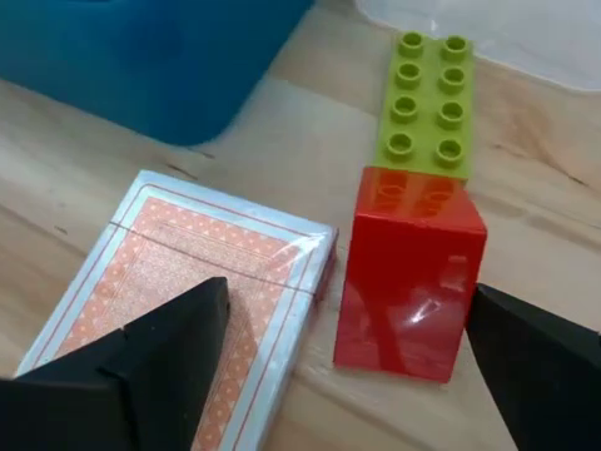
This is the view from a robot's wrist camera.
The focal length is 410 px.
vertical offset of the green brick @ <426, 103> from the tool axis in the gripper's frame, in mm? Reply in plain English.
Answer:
Shift 46 millimetres up to line up.
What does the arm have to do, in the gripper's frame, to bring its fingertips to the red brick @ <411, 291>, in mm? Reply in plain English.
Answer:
Looks like 14 millimetres right, 6 millimetres up and 8 millimetres back.
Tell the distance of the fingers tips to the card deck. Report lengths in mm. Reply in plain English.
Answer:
It's 51 millimetres.
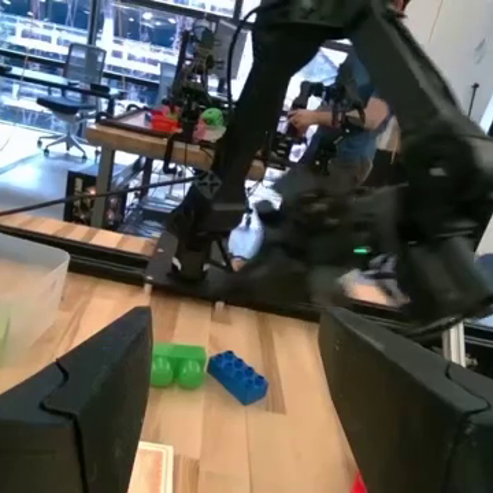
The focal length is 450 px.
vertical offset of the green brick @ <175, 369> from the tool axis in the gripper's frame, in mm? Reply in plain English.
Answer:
Shift 220 millimetres down to line up.
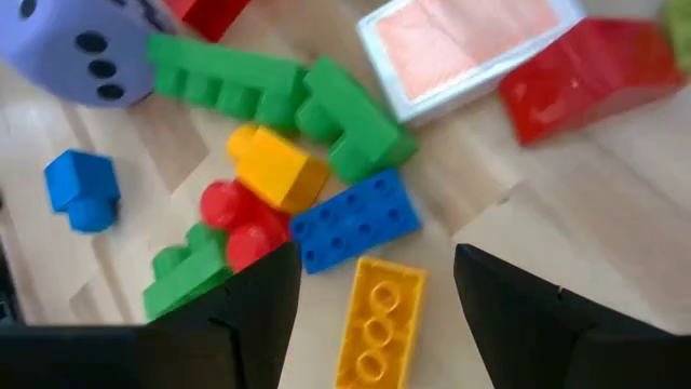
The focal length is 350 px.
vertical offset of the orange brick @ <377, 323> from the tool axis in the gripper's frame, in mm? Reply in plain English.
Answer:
Shift 58 millimetres down to line up.
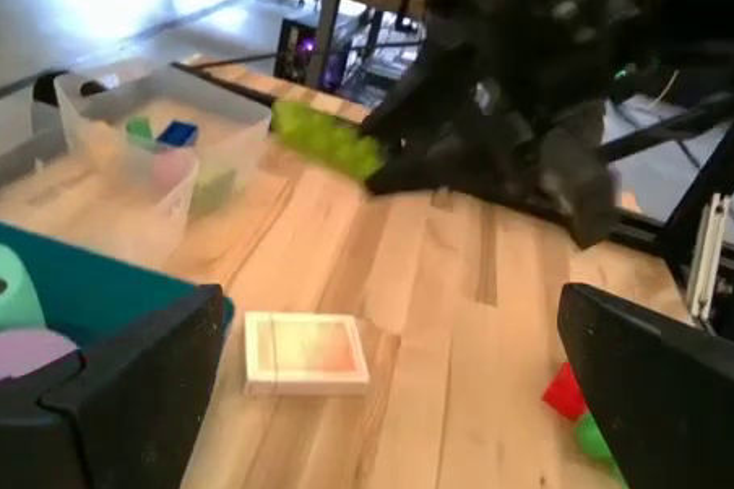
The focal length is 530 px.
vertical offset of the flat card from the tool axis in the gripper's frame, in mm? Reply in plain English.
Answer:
Shift 178 millimetres down to line up.
